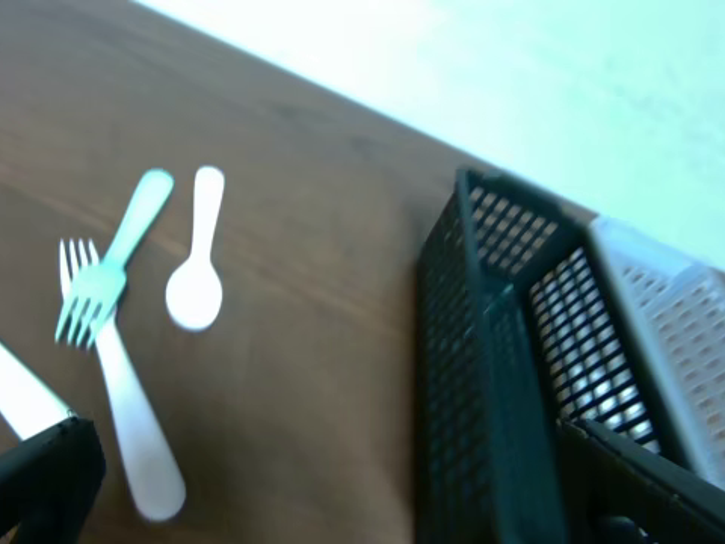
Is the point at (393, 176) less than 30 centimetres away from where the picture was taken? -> No.
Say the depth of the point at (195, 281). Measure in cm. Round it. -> Roughly 30 centimetres.
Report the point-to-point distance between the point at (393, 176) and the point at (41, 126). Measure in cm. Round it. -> Best guess: 32 centimetres.
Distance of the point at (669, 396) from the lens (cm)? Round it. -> Approximately 29 centimetres.
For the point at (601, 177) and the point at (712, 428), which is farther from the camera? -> The point at (601, 177) is more distant.
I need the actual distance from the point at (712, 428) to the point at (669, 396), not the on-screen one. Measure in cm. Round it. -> Roughly 13 centimetres in a straight line.
